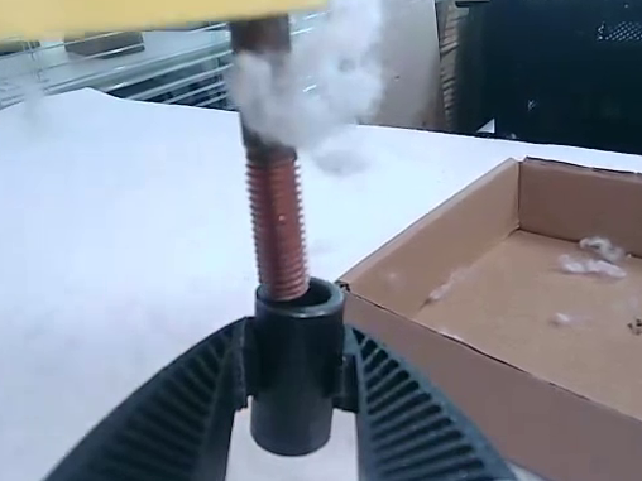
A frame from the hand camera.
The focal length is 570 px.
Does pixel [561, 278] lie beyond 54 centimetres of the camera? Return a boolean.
false
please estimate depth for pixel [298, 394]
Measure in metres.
~0.117 metres
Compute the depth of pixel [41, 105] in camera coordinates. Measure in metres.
~0.703 metres
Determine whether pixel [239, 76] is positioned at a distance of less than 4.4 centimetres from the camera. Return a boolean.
false
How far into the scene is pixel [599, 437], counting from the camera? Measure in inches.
~6.3 inches
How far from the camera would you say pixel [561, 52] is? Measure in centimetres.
~66.5 centimetres
